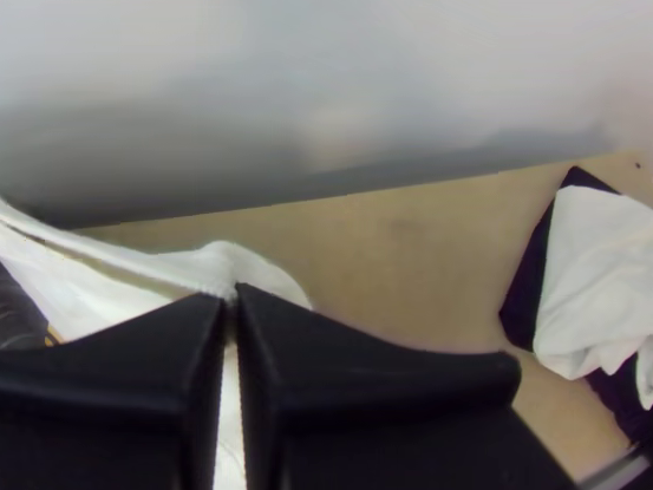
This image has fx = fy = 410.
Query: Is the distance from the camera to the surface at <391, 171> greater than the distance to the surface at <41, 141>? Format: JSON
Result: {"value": true}
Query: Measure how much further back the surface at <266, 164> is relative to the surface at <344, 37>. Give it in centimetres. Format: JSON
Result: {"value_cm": 10.4}
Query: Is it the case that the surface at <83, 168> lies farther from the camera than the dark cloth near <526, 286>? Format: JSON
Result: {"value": true}
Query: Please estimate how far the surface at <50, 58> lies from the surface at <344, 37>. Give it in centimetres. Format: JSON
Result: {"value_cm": 23.3}
